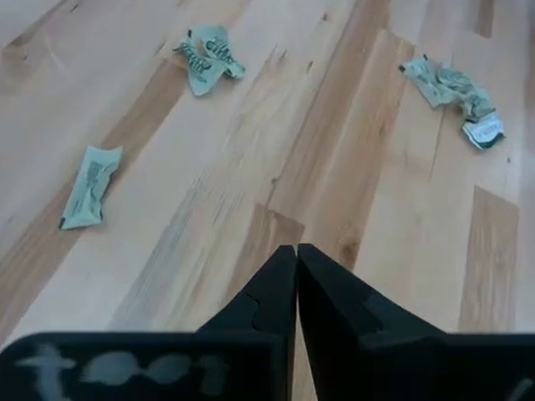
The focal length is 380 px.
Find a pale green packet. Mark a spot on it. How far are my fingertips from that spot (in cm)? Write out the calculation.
Where the fingertips would meet: pixel (299, 262), depth: about 11.0 cm
Pale green packet: pixel (82, 211), depth: about 23.7 cm
Ahead = object depth - fingertip depth = 23.7 - 11.0 = 12.7 cm
Right of the fingertips: about -12.5 cm
Down from the fingertips: about -1.0 cm
Distance = sqrt(ahead^2 + right^2 + down^2) = sqrt(12.7^2 + (-12.5)^2 + (-1.0)^2) = 17.8 cm
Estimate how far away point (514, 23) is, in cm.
48.7
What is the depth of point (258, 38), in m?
0.351
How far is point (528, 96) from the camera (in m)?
0.421
